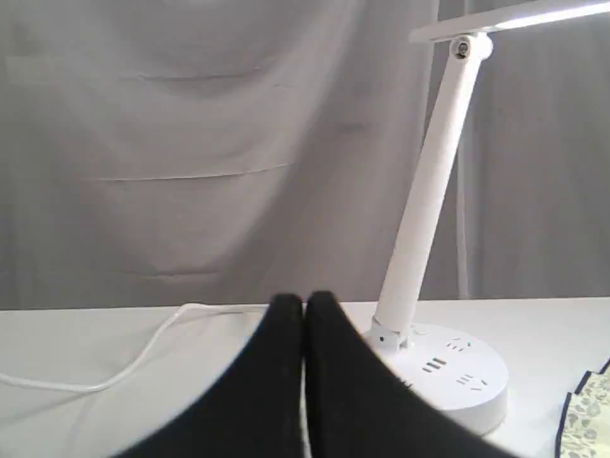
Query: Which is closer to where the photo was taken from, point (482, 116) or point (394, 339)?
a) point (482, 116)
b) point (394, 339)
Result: b
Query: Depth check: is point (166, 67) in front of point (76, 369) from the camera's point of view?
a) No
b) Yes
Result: a
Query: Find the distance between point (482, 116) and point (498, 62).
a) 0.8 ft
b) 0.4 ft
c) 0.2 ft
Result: b
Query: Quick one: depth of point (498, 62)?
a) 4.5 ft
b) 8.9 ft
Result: a
